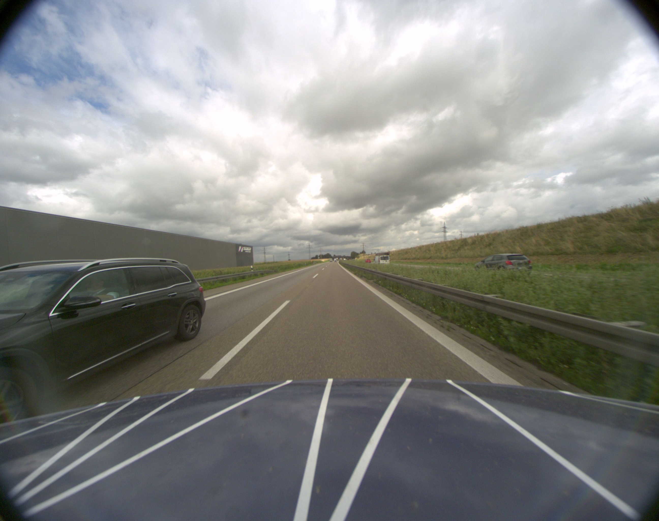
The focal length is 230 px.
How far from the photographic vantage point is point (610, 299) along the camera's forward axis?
3332 millimetres

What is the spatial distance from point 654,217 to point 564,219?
32.6 ft

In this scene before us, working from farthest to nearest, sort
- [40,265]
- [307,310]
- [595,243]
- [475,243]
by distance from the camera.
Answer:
[40,265], [475,243], [595,243], [307,310]

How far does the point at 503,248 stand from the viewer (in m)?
32.0

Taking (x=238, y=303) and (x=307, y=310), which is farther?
(x=238, y=303)

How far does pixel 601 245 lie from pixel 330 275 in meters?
24.0

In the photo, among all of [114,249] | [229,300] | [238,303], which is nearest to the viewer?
[238,303]

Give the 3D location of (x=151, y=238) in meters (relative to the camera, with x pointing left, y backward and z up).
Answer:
(56.12, -72.24, 7.74)

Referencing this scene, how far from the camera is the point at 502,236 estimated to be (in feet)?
119

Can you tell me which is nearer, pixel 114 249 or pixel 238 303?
pixel 238 303

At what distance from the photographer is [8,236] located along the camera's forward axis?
40335 mm

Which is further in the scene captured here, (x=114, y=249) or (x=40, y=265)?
(x=114, y=249)

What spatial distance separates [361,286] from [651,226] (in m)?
23.8

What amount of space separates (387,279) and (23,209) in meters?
67.9

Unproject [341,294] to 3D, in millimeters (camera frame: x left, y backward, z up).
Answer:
(-499, -10911, -1490)

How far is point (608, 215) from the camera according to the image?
920 inches

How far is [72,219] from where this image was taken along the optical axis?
50770 mm

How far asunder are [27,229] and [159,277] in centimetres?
6634

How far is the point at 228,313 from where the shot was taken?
7678 millimetres

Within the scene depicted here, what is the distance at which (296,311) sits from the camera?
7.63 meters

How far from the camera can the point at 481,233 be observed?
4588 centimetres

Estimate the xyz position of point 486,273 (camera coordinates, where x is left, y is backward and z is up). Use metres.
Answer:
(-5.28, -7.86, -0.34)

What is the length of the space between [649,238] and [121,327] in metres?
30.1
